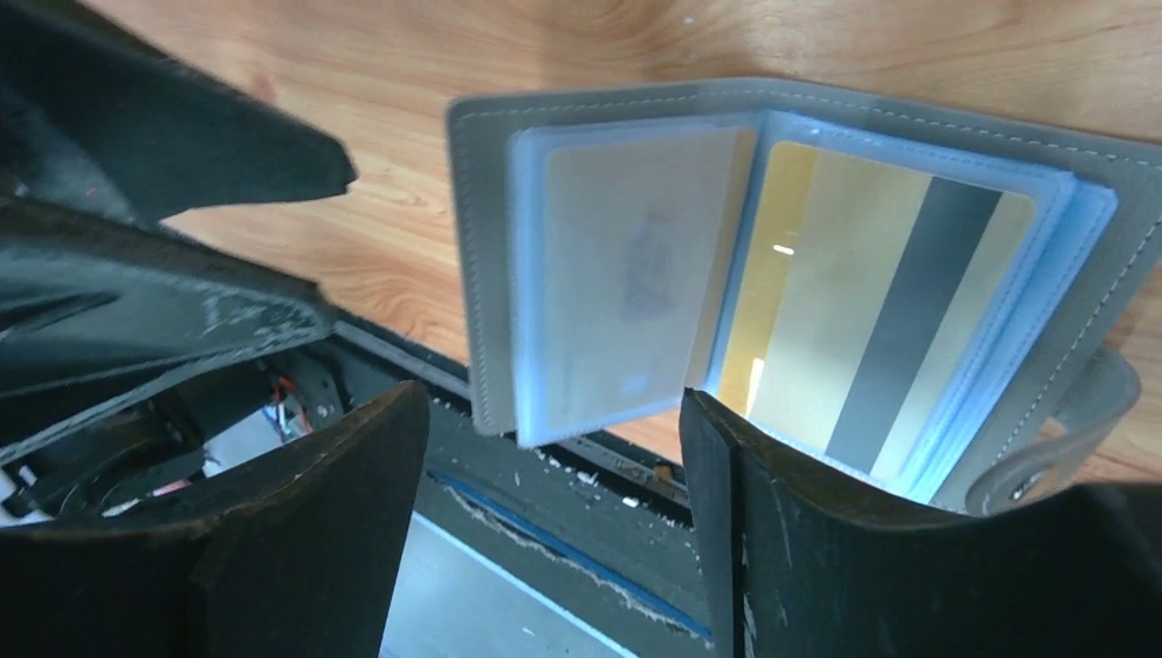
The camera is 15.1 centimetres above the table.
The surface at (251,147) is 8.3 centimetres above the table.
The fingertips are 6.2 centimetres off the table.
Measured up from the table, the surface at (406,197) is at 0.0 centimetres.
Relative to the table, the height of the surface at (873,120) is 0.0 centimetres.
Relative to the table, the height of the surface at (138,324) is 12.4 centimetres.
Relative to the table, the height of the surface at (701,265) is 1.9 centimetres.
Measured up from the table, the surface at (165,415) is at 7.8 centimetres.
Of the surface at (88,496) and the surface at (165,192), the surface at (88,496) is higher.
